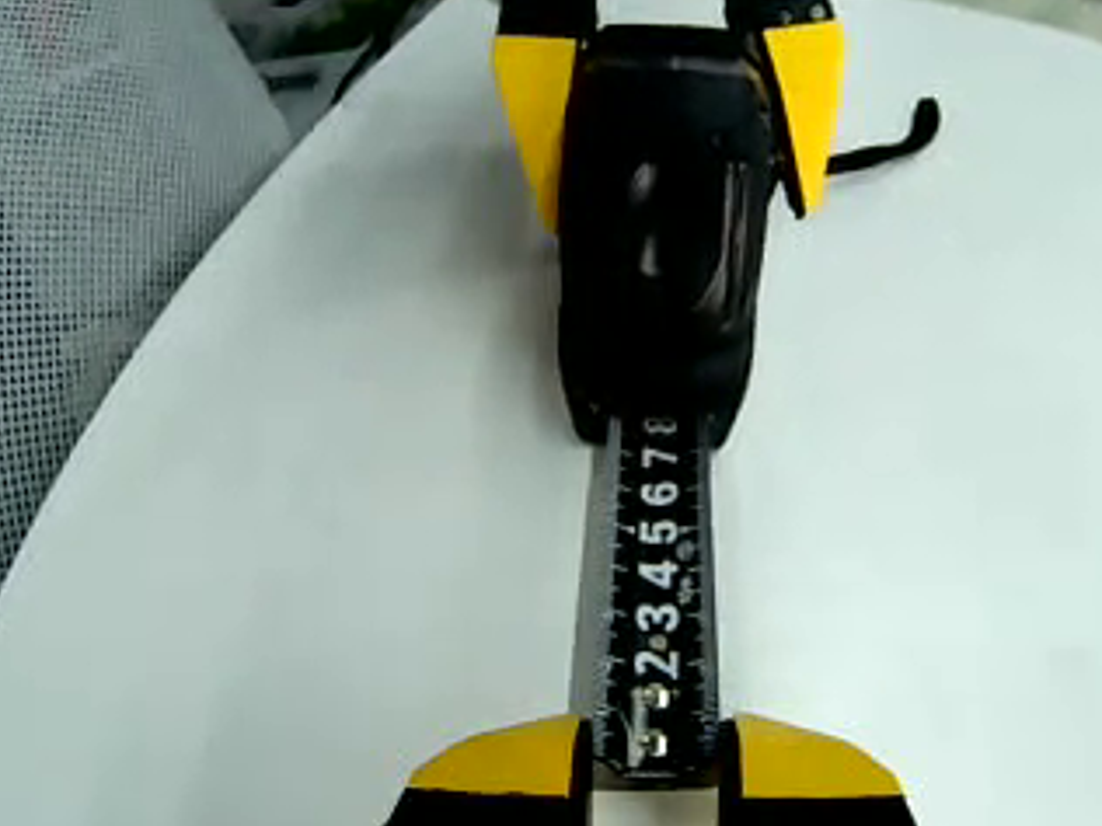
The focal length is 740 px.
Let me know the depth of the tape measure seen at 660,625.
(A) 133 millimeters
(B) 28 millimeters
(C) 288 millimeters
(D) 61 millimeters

A

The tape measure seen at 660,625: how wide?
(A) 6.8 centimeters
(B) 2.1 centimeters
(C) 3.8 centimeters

B

